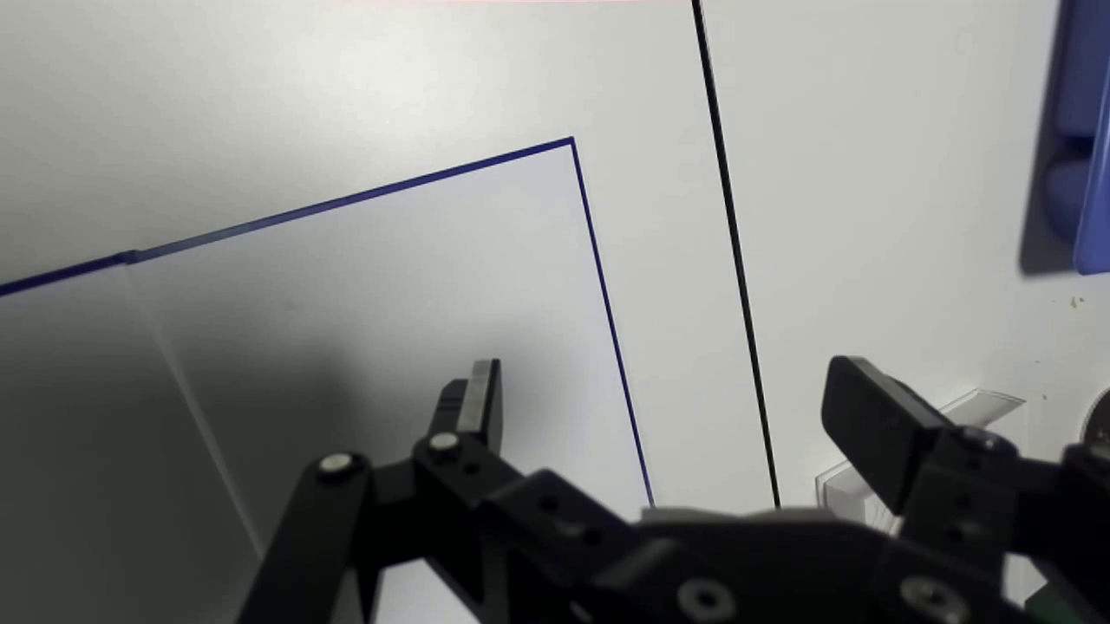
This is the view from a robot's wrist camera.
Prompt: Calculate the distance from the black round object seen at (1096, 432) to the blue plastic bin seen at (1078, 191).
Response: 281 millimetres.

